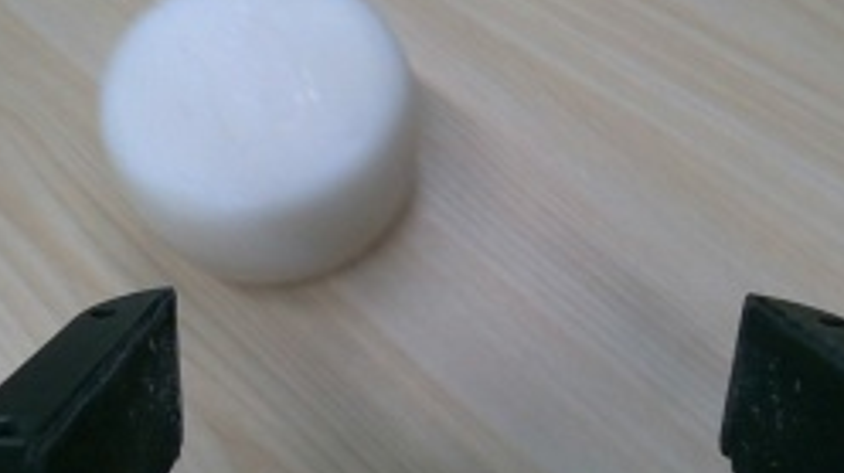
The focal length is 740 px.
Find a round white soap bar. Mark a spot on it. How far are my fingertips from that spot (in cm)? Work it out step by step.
Where the fingertips would meet: pixel (438, 318), depth ≈ 11.2 cm
Round white soap bar: pixel (256, 79), depth ≈ 14.4 cm
Ahead = object depth − fingertip depth = 14.4 − 11.2 = 3.2 cm
Right of the fingertips ≈ -3.3 cm
Down from the fingertips ≈ -4.5 cm
Distance = √(ahead² + right² + down²) = √(3.2² + (-3.3)² + (-4.5)²) = 6.4 cm
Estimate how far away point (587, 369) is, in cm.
15.9
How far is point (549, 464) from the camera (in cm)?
15.1
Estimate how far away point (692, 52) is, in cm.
19.1
